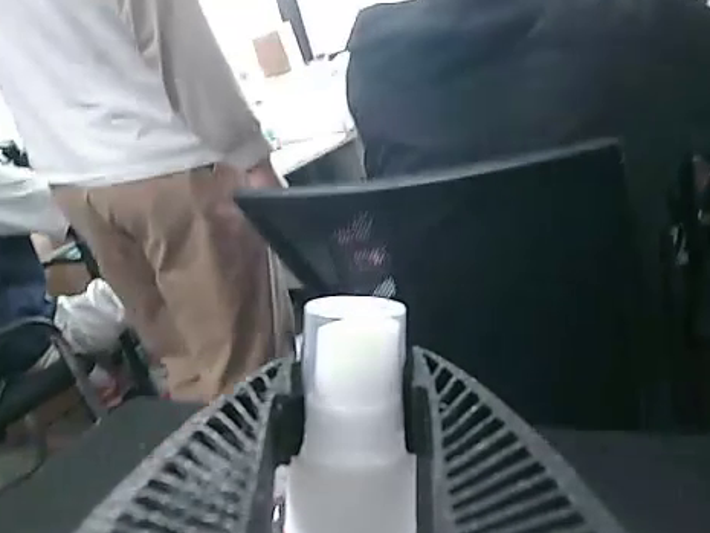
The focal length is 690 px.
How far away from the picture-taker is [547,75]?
0.627 m

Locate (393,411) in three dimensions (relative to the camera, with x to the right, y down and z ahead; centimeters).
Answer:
(0.7, 2.7, 13.0)

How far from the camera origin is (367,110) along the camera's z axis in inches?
29.70

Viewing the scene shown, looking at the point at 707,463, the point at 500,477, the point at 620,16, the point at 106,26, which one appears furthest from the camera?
the point at 106,26

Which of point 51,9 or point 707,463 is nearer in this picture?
point 707,463

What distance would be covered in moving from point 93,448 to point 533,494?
26.16 inches

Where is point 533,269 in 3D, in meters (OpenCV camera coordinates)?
(0.165, 0.003, 0.629)

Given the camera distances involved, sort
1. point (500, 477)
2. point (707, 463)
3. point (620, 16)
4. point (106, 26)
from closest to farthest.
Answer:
point (500, 477) → point (707, 463) → point (620, 16) → point (106, 26)

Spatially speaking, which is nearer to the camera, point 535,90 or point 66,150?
point 535,90

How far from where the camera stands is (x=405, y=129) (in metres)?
0.722

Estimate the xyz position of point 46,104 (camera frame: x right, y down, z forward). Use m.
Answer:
(-0.416, -0.219, 0.961)

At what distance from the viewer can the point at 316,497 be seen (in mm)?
131

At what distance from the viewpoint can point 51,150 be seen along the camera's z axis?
100.0 centimetres

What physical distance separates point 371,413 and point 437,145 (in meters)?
0.601

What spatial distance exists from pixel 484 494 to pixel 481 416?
1.9 centimetres

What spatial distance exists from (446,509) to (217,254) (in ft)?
3.048

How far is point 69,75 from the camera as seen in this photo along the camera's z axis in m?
0.927

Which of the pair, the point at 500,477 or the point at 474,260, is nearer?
the point at 500,477

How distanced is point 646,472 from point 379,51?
488mm

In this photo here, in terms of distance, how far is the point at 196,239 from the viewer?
3.250 feet

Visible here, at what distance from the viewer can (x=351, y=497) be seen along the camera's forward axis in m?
0.130

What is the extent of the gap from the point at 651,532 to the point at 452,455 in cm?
34.1

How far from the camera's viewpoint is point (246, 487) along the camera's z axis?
3.79 inches
